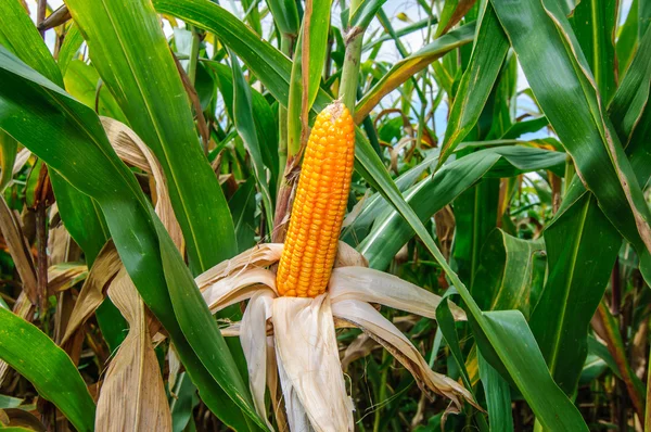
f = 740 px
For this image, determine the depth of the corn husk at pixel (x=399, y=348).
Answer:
0.691 metres
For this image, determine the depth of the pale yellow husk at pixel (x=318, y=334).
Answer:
0.665 metres
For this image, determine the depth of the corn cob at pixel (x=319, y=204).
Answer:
0.639 metres
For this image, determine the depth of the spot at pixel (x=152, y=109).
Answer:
0.679 metres
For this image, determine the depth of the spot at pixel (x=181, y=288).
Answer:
0.622 metres
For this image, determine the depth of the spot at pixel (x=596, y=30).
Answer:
0.722 metres
